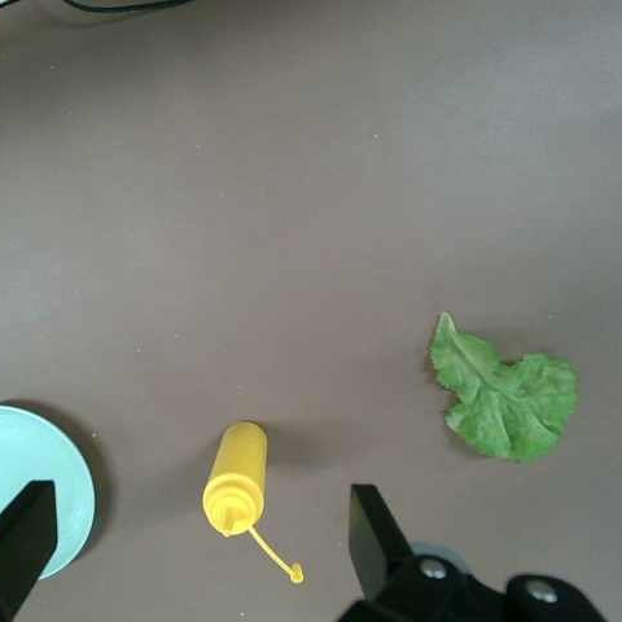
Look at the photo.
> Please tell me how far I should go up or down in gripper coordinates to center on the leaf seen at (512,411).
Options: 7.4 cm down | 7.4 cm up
7.4 cm down
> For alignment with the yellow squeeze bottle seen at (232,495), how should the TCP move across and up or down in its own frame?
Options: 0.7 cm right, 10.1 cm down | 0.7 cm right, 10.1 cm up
0.7 cm right, 10.1 cm down
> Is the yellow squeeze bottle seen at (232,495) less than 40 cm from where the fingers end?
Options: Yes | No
Yes
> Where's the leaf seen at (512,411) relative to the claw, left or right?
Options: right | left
right
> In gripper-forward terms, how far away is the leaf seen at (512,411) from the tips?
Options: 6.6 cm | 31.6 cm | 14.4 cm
31.6 cm
